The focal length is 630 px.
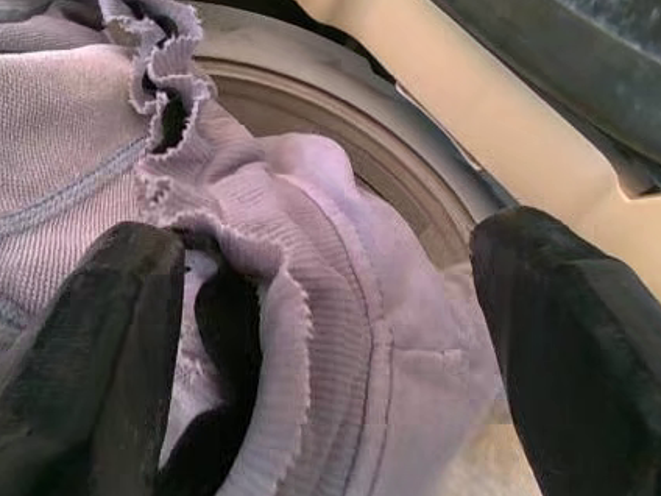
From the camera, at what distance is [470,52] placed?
429 mm

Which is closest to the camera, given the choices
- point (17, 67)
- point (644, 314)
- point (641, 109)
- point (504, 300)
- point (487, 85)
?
point (644, 314)

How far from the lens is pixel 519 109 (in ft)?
1.357

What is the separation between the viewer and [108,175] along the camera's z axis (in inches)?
5.14

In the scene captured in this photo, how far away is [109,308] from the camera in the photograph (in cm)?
7.0

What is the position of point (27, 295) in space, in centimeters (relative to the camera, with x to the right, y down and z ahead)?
(-5.2, 0.8, 10.5)

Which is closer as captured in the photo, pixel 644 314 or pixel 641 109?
pixel 644 314

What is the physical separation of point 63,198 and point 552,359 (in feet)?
0.314

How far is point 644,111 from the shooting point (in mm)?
347

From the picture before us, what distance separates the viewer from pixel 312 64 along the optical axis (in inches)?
20.45

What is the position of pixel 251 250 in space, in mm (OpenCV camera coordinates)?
(-13, 0, 103)

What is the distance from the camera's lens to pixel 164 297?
8.1cm

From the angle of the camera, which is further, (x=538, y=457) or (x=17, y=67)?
(x=17, y=67)

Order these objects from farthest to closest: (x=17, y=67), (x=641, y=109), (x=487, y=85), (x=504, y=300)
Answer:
(x=487, y=85) > (x=641, y=109) > (x=17, y=67) > (x=504, y=300)

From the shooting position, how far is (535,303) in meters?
0.081

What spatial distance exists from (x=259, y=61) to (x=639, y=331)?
48.3 cm

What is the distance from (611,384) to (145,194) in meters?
0.090

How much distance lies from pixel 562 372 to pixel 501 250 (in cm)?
2.2

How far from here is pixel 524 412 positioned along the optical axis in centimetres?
8.8

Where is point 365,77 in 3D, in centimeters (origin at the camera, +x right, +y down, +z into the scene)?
(2.9, -14.4, 51.9)

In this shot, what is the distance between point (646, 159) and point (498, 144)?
9.9 cm

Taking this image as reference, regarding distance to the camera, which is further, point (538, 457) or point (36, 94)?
point (36, 94)
